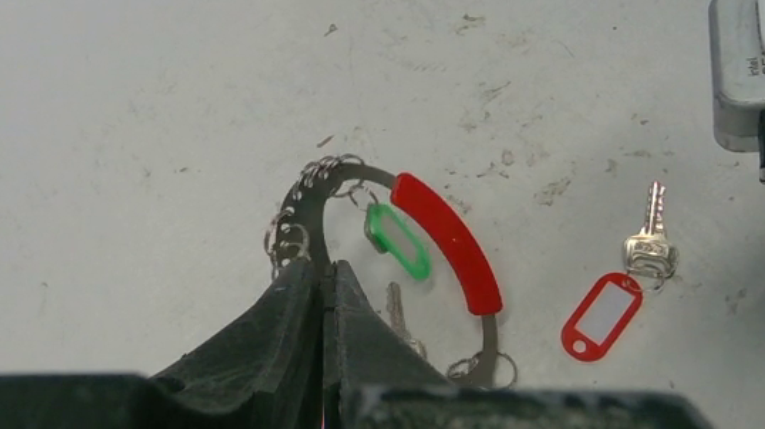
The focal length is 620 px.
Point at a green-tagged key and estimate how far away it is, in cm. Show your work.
Location: (386, 229)
Endpoints: (367, 211), (428, 272)
Size in pixels = √((428 − 367)² + (272 − 211)²) = 86 px
Actual size ≈ 4.7 cm
Distance from the camera = focal length × actual size / size in pixels = 620 × 4.7 / 86 = 33.9 cm
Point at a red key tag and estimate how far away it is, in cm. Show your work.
Location: (596, 324)
Endpoints: (572, 356), (631, 277)
Size in pixels = √((631 − 572)² + (356 − 277)²) = 99 px
Actual size ≈ 4.9 cm
Distance from the camera = focal length × actual size / size in pixels = 620 × 4.9 / 99 = 30.7 cm
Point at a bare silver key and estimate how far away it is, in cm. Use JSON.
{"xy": [650, 256], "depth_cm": 30.5}
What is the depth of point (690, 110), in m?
0.336
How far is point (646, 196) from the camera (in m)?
0.321
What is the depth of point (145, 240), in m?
0.391
